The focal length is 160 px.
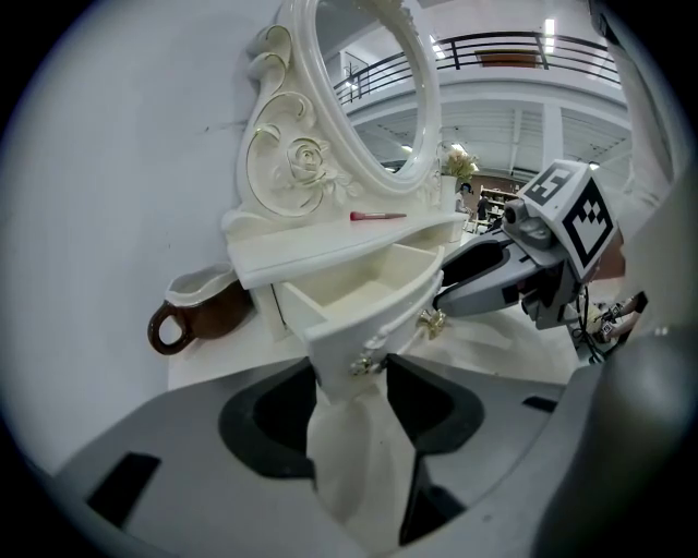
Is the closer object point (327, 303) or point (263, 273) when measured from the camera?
point (263, 273)

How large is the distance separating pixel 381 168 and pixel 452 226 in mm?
309

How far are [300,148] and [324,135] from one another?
6.3 cm

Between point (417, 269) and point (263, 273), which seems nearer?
point (263, 273)

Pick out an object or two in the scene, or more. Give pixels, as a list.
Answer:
- oval mirror (364, 93)

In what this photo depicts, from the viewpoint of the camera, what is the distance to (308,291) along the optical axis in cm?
16.8

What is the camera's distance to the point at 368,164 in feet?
0.88

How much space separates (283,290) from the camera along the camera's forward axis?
0.407 feet

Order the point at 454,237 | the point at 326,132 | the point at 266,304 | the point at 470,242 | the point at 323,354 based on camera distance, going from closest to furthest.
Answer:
the point at 323,354, the point at 266,304, the point at 470,242, the point at 326,132, the point at 454,237

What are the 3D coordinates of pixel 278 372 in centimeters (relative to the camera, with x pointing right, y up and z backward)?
(-3.2, -4.1, -6.5)

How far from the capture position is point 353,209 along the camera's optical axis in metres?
0.30

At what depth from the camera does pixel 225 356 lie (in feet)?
0.46

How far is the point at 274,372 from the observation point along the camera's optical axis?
0.212 feet

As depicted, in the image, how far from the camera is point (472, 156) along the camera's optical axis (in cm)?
48.2

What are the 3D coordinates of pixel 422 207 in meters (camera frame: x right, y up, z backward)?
(0.242, 0.241, -0.491)

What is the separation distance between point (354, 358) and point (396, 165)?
20.07 inches

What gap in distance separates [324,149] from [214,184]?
0.552ft

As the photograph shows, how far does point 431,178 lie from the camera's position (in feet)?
1.54
